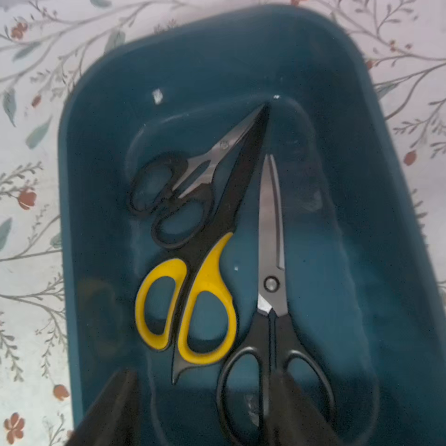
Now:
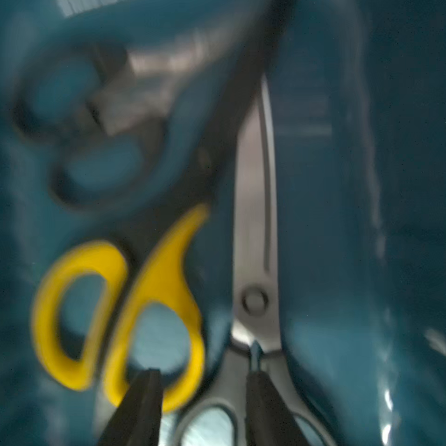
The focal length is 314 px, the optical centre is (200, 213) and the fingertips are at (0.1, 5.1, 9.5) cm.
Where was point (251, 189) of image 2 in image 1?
[267, 217]
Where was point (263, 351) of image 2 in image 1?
[277, 315]
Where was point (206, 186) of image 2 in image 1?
[232, 219]
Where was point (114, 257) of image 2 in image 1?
[179, 264]
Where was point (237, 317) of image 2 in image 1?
[261, 295]
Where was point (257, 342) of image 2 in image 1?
[273, 309]
